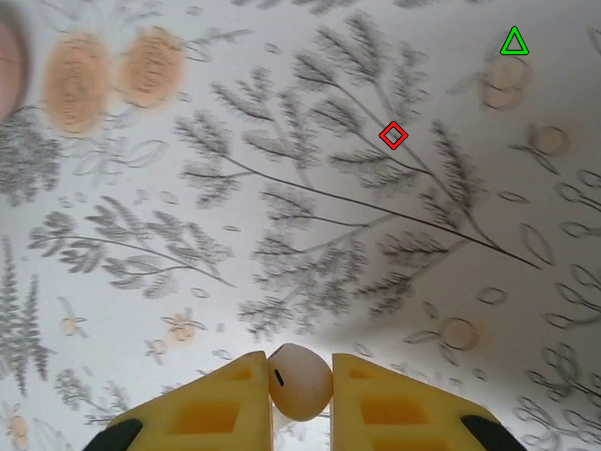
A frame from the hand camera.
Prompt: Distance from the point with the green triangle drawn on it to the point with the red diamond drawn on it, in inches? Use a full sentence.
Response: The point with the red diamond drawn on it and the point with the green triangle drawn on it are 1.5 inches apart.

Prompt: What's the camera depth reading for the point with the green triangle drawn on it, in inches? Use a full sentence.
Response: The z-distance from the camera to the point with the green triangle drawn on it is 3.9 inches.

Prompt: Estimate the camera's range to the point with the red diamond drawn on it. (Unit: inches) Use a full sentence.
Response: The depth at the point with the red diamond drawn on it is 4.4 inches.

